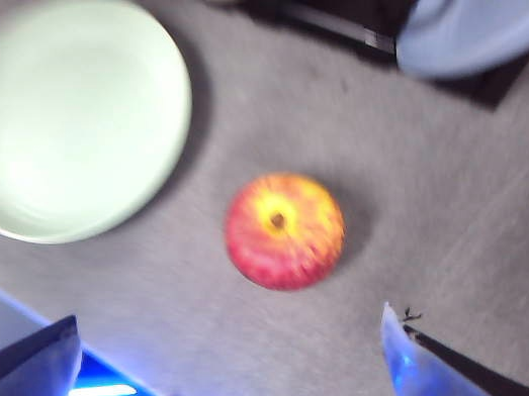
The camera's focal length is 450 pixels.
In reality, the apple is 7.1cm wide.
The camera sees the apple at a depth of 26.9cm.
